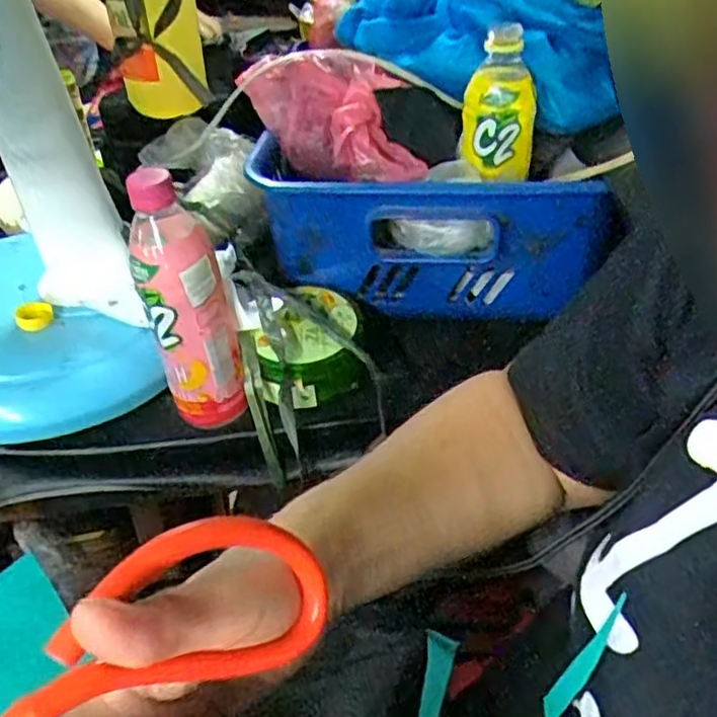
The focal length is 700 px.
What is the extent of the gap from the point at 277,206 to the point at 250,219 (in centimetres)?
13.1

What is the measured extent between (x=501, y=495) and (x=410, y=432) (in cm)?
5.7

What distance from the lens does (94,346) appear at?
58.9 cm

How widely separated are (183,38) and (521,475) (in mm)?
604

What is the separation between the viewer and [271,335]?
546mm

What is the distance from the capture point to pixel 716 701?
8.11 inches

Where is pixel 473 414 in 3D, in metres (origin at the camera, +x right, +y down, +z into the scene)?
(0.061, 0.030, 0.373)

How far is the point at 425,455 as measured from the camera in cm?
34.2

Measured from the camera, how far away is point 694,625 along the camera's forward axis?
0.713 ft

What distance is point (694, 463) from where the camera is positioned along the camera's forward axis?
9.28 inches

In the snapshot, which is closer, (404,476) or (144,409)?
(404,476)

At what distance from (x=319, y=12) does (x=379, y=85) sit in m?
0.279

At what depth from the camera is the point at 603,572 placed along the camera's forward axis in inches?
9.96

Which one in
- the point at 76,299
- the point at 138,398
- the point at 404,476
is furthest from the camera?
the point at 76,299

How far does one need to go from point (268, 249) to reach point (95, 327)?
20.4 centimetres

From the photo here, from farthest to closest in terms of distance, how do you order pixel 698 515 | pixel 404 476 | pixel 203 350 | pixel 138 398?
pixel 138 398 > pixel 203 350 > pixel 404 476 > pixel 698 515

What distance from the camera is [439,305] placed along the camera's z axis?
61.6 centimetres

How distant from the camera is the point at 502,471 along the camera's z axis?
1.190 ft

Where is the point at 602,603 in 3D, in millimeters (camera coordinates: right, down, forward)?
(87, 87, 250)

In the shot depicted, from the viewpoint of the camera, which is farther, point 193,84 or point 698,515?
point 193,84

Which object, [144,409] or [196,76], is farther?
[196,76]

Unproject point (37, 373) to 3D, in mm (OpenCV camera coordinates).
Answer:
(-256, 12, 559)

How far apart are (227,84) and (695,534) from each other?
0.743 meters
